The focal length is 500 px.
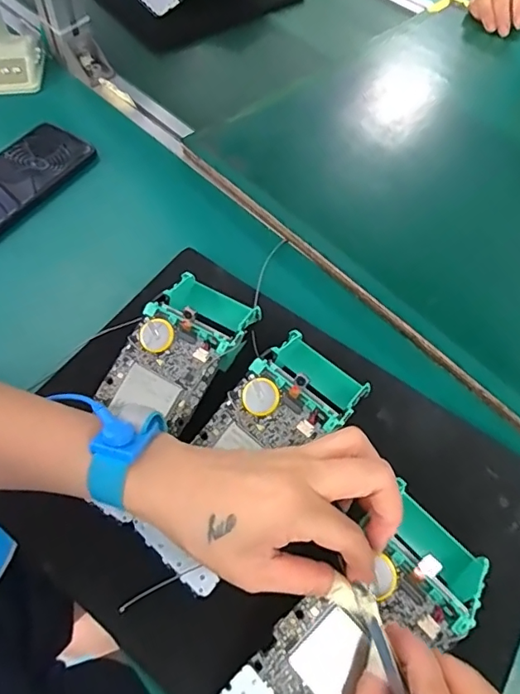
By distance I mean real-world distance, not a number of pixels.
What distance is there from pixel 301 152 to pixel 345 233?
185 millimetres

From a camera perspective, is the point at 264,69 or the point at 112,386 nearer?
the point at 112,386

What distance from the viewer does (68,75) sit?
55.0 cm

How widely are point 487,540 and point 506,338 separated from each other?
1.945 feet

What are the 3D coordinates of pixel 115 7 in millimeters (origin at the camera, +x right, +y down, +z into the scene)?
(-198, -474, 636)

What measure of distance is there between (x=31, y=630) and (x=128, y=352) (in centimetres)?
28.8

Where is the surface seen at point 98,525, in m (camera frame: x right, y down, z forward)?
(-0.104, 0.110, 0.337)

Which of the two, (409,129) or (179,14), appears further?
(409,129)

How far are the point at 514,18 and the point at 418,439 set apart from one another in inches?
23.41

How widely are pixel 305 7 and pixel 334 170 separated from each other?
29.1 centimetres

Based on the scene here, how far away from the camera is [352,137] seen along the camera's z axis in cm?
69.0

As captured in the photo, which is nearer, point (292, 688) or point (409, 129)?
point (292, 688)

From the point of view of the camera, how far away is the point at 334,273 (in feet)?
1.429

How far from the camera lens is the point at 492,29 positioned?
2.058ft

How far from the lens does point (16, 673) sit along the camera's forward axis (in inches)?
17.03

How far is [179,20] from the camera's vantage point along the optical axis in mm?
634

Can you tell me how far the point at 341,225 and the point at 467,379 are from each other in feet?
1.569

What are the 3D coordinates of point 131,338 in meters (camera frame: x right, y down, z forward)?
(-0.092, -0.011, 0.357)

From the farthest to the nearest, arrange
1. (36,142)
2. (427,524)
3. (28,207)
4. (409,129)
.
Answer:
(409,129)
(36,142)
(28,207)
(427,524)

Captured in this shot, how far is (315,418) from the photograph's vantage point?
0.329 m

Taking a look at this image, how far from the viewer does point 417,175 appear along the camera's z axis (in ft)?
2.502

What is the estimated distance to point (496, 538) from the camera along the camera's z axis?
348 mm

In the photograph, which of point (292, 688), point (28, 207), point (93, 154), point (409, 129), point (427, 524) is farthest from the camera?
point (409, 129)
